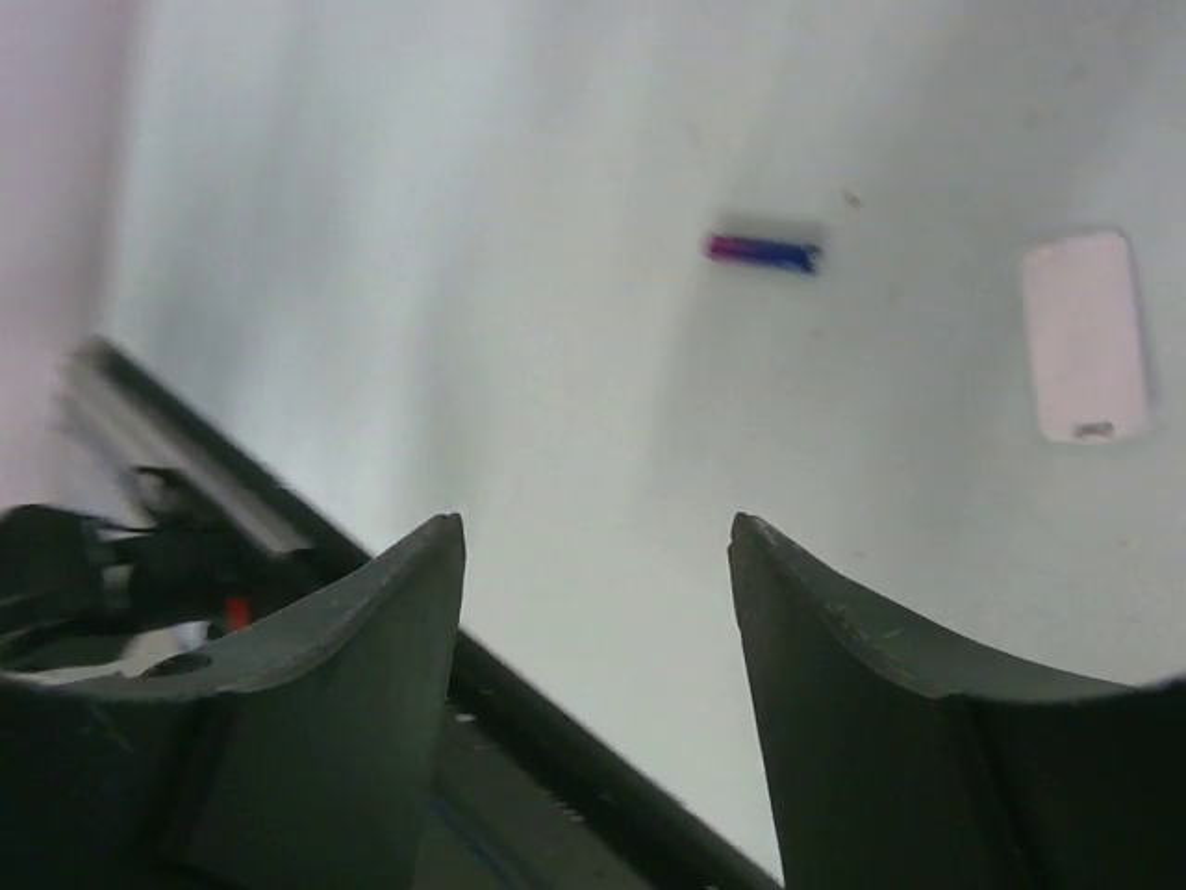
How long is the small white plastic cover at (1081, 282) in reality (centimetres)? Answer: 6.1
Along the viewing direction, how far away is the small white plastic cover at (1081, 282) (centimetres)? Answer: 21.5
